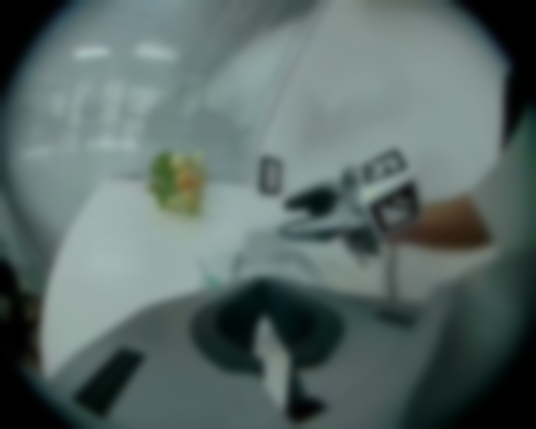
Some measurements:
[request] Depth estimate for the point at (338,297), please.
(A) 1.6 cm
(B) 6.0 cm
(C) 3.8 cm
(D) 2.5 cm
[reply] B
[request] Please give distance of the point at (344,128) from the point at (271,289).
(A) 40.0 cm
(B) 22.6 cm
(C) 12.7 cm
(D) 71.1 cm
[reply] D
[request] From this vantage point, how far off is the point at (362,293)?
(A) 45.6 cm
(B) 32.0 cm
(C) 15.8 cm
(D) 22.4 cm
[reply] D
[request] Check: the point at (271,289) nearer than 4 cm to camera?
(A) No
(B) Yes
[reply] A
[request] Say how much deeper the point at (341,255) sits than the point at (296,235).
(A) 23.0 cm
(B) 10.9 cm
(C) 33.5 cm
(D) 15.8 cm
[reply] D
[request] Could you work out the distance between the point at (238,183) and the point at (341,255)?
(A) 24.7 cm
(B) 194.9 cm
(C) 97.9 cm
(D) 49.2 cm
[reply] D
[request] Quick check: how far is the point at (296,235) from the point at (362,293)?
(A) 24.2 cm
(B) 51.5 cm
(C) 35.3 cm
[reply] A
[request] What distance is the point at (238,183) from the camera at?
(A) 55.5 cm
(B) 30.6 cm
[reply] A
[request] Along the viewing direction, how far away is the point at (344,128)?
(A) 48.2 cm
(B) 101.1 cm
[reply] A
